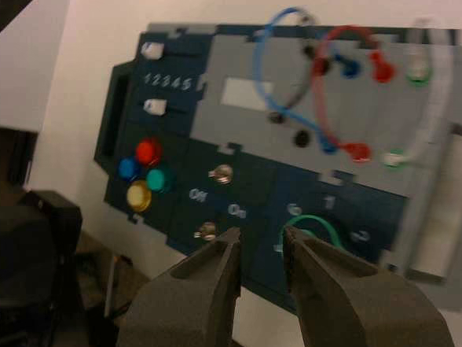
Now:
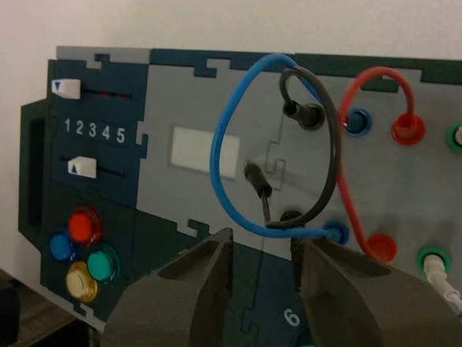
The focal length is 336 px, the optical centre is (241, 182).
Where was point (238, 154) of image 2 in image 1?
[271, 94]
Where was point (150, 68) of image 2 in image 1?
[214, 37]
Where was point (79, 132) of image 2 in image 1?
[155, 83]
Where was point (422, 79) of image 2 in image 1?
[396, 40]
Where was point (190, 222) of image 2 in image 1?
[229, 144]
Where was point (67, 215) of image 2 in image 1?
[136, 144]
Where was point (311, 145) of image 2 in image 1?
[320, 85]
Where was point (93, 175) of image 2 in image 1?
[162, 112]
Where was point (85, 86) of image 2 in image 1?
[166, 49]
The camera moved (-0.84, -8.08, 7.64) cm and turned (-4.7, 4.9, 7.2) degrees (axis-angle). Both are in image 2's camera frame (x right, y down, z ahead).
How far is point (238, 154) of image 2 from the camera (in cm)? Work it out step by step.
Match in image 1: (271, 94)
Lens distortion: small
Corrected for the turn = (271, 94) rotated by (4.7, -4.9, -7.2) degrees = (229, 63)
Shift in y = 63 - 154 = -91 px
Pixels from centre = 63 - 182 = -119 px
Depth = (focal length * move down - pixels from centre * move ahead) / shift = (336 * (-8.08) - (-119) * 7.64) / (-91) = (-2714.88 - (-909.16)) / (-91) = -1805.72 / (-91) = 19.8 cm
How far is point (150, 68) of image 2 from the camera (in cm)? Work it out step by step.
Match in image 1: (214, 37)
Lens distortion: small
Corrected for the turn = (214, 37) rotated by (4.7, -4.9, -7.2) degrees = (162, 8)
Shift in y = 8 - 68 = -60 px
Pixels from centre = 8 - 182 = -174 px
Depth = (focal length * move down - pixels from centre * move ahead) / shift = (336 * (-8.08) - (-174) * 7.64) / (-60) = (-2714.88 - (-1329.36)) / (-60) = -1385.52 / (-60) = 23.1 cm
